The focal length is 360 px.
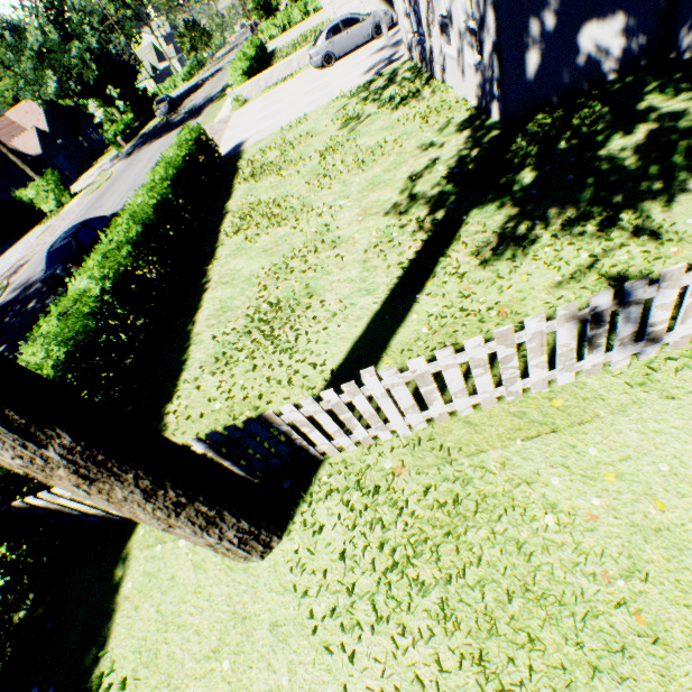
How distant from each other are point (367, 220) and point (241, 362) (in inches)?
164

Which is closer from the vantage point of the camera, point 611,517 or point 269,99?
point 611,517

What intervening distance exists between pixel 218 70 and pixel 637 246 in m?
68.0

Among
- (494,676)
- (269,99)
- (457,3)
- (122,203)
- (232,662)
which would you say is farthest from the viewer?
(269,99)

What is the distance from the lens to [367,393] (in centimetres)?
373

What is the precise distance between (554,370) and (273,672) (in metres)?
4.11

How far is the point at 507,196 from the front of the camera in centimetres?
650

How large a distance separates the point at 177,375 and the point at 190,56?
7557 cm

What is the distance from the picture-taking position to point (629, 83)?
716 centimetres

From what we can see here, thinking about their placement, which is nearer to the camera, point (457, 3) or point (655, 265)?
point (655, 265)

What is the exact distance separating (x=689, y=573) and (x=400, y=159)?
366 inches

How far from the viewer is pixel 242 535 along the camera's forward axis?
12.5ft

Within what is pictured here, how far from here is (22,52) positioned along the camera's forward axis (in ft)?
124

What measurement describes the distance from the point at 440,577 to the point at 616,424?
2.27m

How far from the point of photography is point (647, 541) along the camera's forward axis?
116 inches

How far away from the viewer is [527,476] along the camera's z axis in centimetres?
359

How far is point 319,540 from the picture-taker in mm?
4037

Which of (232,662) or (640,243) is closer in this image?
(232,662)

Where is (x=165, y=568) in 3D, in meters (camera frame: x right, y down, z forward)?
(-2.32, 2.86, 4.62)

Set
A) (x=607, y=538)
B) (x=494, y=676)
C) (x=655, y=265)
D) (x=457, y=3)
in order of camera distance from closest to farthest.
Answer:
(x=494, y=676) < (x=607, y=538) < (x=655, y=265) < (x=457, y=3)

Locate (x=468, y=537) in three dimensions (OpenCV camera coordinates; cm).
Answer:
(118, 185, 347)

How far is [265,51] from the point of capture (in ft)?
122

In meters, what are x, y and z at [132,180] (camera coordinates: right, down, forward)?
(-14.30, -11.13, 24.04)
